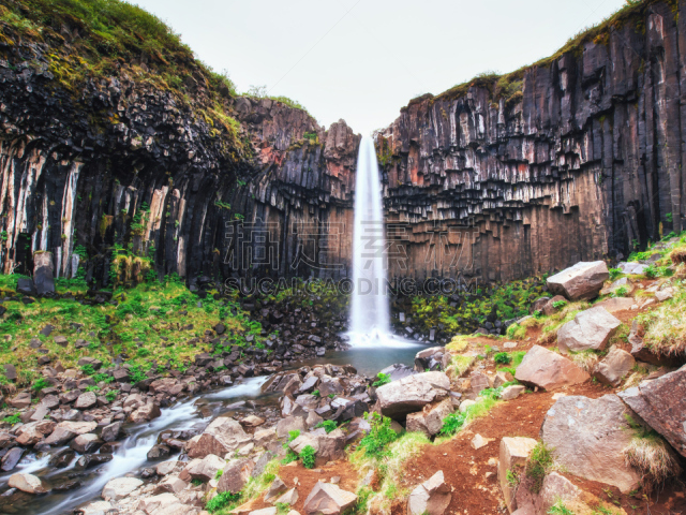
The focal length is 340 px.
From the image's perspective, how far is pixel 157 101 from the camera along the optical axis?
15775 millimetres

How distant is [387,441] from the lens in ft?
16.0

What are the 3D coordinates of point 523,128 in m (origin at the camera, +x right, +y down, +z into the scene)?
(10.50, -7.49, 19.38)

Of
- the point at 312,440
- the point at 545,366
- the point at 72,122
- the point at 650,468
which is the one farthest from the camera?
the point at 72,122

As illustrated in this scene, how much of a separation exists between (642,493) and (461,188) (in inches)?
850

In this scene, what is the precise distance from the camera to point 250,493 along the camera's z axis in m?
4.97

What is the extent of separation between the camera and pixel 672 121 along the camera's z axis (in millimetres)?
13252

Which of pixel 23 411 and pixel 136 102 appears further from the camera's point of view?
pixel 136 102

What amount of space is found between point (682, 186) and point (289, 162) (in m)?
19.8

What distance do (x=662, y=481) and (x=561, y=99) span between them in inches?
827

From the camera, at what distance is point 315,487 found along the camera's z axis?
4.03m

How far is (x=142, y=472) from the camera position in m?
6.93

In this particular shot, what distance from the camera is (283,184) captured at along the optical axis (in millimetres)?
22812

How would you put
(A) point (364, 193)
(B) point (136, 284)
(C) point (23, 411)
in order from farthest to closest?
(A) point (364, 193) > (B) point (136, 284) > (C) point (23, 411)

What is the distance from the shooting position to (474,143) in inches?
841

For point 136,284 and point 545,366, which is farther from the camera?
point 136,284

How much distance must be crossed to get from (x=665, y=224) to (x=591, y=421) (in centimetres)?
1509

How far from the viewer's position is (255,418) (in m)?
8.89

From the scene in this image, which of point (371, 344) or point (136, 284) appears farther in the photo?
point (371, 344)

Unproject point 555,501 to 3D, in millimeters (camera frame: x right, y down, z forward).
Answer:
(1695, 1935, 2639)

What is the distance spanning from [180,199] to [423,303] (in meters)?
16.8

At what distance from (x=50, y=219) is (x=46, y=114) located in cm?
399

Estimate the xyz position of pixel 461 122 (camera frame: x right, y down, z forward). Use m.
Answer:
(7.73, -8.74, 21.81)
